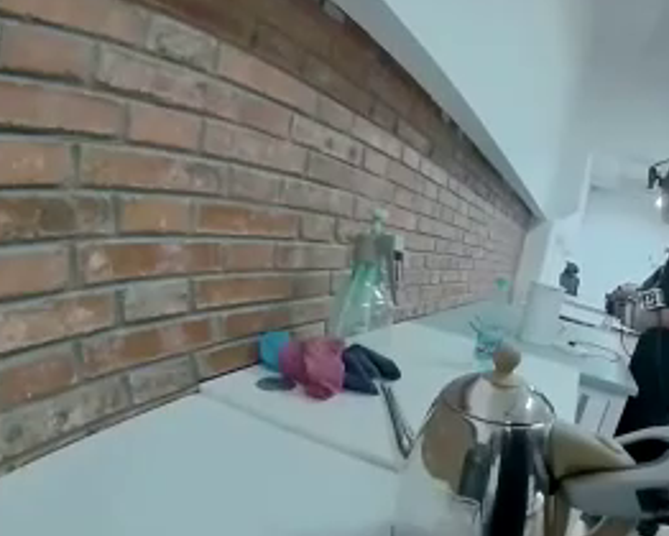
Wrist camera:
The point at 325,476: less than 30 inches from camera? Yes.
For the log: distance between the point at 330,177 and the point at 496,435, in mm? 735 millimeters.
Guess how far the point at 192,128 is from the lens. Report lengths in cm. 62.0 centimeters.
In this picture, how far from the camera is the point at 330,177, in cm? 90.1 centimeters.
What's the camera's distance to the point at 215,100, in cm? 64.0 centimeters.
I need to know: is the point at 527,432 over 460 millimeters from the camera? No.
